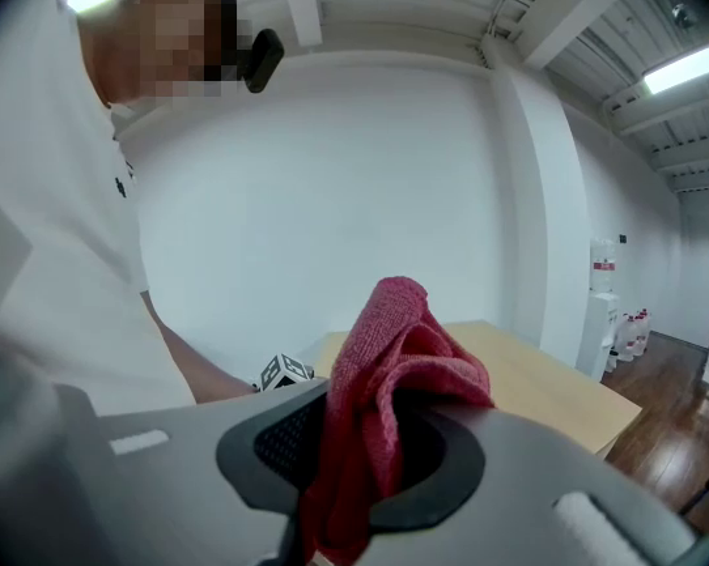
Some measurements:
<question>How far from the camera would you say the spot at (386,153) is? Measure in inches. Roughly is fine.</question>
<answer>40 in</answer>
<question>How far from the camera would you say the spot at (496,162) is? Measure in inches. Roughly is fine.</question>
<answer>39 in</answer>
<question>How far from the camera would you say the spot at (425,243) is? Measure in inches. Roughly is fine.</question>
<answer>42 in</answer>
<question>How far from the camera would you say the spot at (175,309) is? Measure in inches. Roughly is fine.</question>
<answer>46 in</answer>
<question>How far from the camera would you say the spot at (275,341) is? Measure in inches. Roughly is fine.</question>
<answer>46 in</answer>
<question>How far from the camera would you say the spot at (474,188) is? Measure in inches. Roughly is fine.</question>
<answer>40 in</answer>
